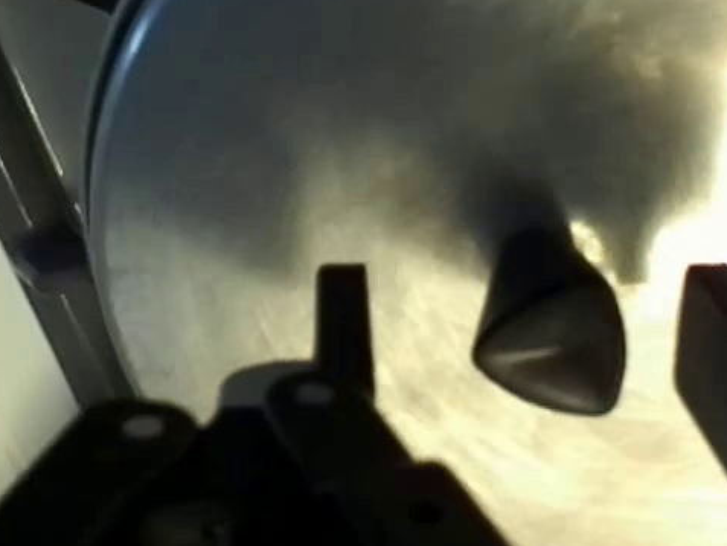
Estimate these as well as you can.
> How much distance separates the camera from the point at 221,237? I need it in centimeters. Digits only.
19.4
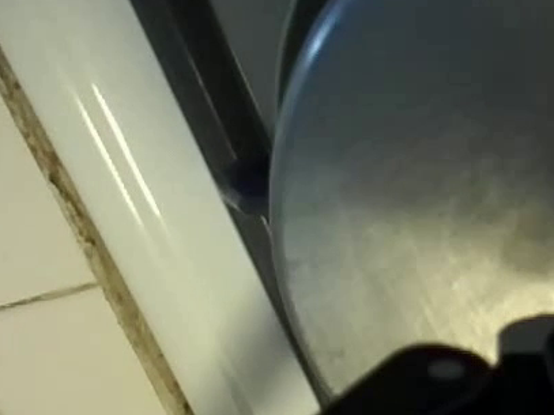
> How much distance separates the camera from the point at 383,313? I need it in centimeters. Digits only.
19.8
